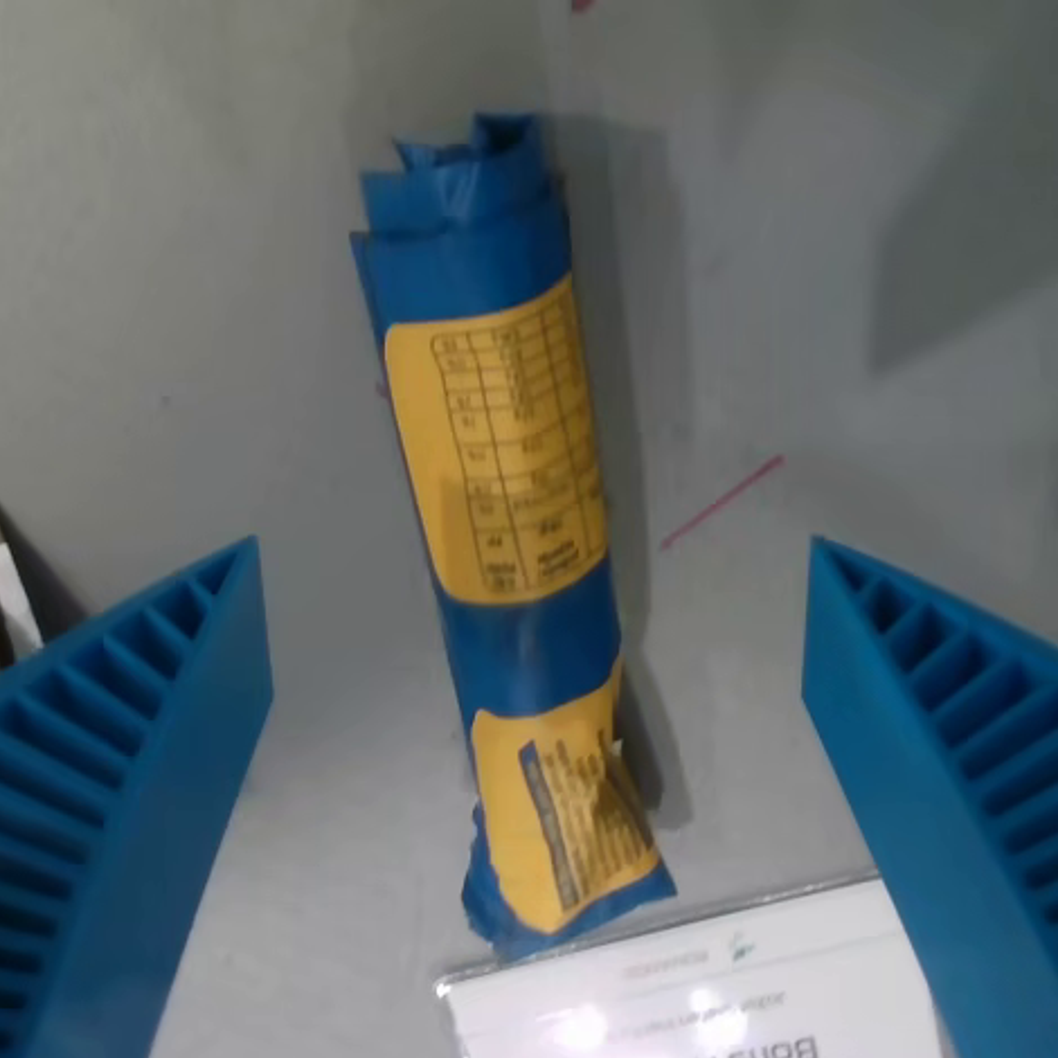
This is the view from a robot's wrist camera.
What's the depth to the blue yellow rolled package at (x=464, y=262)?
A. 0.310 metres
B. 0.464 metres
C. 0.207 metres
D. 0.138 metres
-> C
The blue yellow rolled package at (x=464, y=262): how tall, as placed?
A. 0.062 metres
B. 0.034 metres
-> B
